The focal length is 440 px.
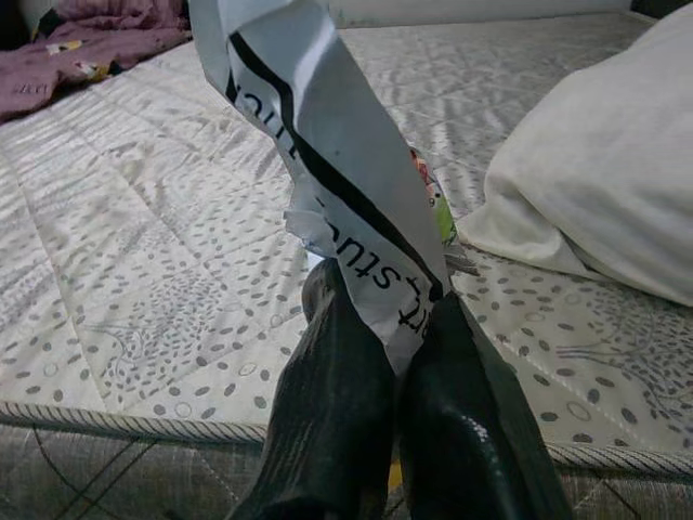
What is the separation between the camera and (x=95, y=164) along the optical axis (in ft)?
1.79

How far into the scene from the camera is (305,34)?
62mm

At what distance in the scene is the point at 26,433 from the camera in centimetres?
24.1

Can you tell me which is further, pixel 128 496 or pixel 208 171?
pixel 208 171

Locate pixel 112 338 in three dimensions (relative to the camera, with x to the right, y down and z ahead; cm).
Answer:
(-15.2, 5.3, 28.6)

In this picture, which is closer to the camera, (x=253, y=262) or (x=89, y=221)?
(x=253, y=262)

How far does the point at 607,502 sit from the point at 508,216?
0.19 metres

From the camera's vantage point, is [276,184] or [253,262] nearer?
[253,262]

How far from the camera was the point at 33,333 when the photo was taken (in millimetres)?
297

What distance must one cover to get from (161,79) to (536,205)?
0.85m

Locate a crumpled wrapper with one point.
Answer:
(326, 164)

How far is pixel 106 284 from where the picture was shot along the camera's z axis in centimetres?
33.5

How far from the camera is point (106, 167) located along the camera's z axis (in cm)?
53.6

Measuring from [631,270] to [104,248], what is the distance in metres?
0.40

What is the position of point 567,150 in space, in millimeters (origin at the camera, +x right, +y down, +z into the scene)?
(144, -70, 285)

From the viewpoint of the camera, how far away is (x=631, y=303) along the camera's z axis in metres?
0.28

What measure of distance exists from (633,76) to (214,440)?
0.34 metres

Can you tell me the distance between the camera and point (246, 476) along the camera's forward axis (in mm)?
221
